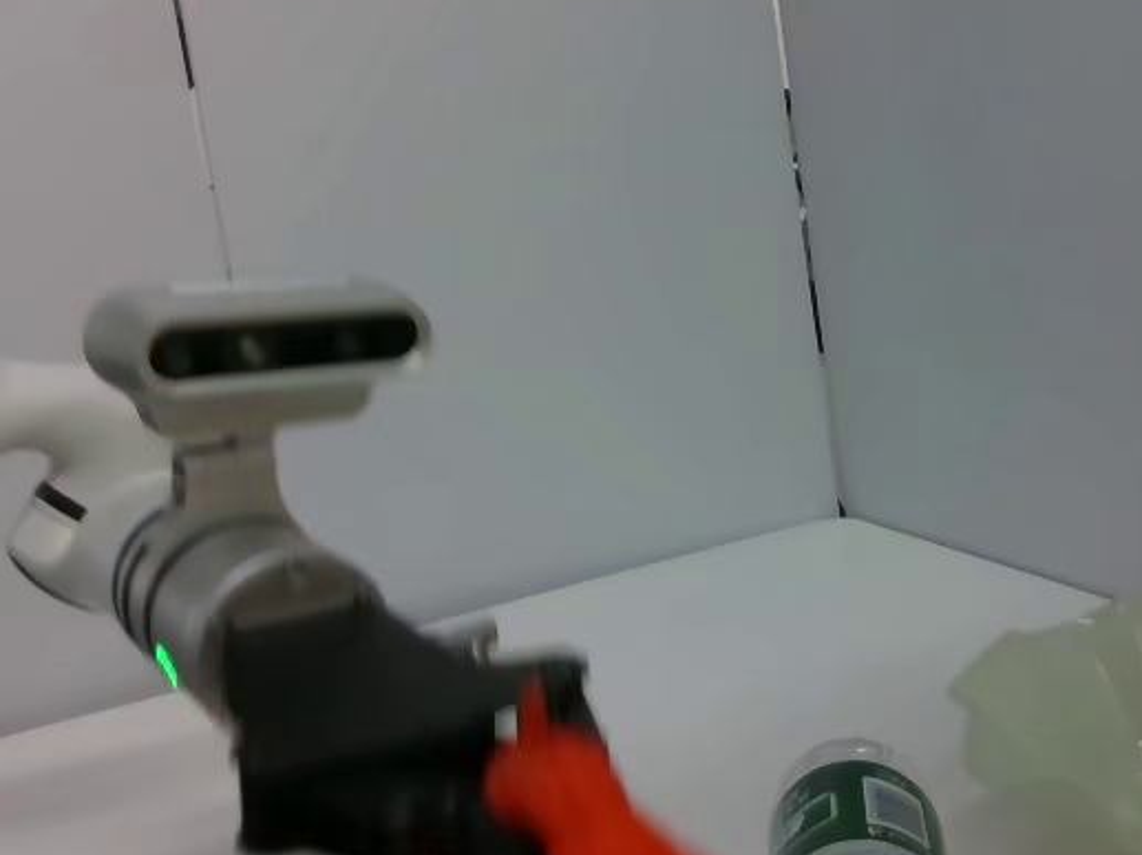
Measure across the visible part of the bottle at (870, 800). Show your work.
Actual size ≈ 5.1 cm
Endpoints: (778, 800), (928, 800)
Size in pixels = 928 − 778 = 150 px
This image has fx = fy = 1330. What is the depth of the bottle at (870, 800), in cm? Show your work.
Distance from the camera = focal length × actual size ÷ size in pixels = 1330 × 5.1 ÷ 150 = 45.2 cm
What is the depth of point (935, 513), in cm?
91.6
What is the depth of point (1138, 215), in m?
0.686
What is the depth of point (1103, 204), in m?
0.706
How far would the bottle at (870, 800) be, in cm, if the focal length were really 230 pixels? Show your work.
Distance from the camera = focal length × actual size ÷ size in pixels = 230 × 5.1 ÷ 150 = 7.8 cm
